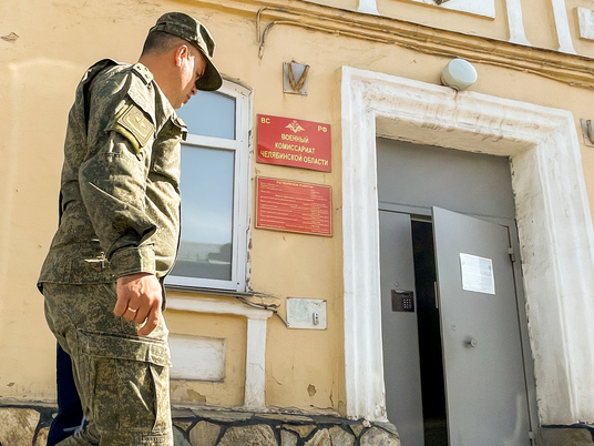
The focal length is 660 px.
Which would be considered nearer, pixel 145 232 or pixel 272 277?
pixel 145 232

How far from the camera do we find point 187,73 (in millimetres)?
2607

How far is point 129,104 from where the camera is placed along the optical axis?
6.94 feet

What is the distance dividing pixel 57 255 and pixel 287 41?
384 cm

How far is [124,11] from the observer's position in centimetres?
528

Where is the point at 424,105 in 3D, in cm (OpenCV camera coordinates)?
(113, -103, 578)

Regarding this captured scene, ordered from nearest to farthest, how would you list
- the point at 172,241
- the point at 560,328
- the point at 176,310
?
the point at 172,241
the point at 176,310
the point at 560,328

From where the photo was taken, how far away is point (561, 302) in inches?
222

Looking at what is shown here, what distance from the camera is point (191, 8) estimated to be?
17.9 feet

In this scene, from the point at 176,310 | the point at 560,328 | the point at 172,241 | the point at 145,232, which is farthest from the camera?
the point at 560,328

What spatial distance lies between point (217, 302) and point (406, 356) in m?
1.70

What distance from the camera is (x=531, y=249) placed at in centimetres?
600

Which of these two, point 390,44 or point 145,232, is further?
point 390,44

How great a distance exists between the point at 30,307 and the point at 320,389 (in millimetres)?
2065

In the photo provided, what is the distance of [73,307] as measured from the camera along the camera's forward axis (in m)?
2.09

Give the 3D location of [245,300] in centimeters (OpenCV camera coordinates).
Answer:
(-37, 55, 477)

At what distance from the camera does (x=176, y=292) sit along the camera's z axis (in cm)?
466

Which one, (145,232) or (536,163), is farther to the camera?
(536,163)

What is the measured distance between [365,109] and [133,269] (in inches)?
154

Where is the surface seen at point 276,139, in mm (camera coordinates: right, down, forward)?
(-162, -664, 5257)

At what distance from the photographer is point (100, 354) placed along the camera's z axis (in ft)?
6.47

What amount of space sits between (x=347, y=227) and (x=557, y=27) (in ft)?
10.8

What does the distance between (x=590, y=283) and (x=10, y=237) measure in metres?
4.63
